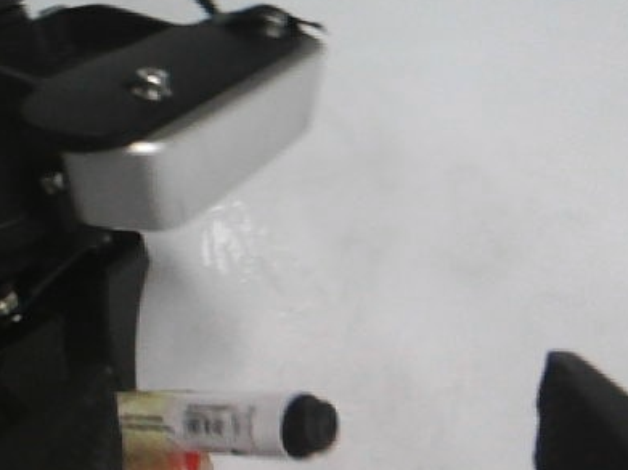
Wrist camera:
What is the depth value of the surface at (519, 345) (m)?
0.306 m or so.
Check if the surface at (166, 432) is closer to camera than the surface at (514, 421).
Yes
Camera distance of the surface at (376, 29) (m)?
0.381 m from the camera.
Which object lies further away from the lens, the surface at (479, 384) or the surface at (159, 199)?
The surface at (479, 384), I'd say.
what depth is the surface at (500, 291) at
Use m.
It's about 0.316 m away.
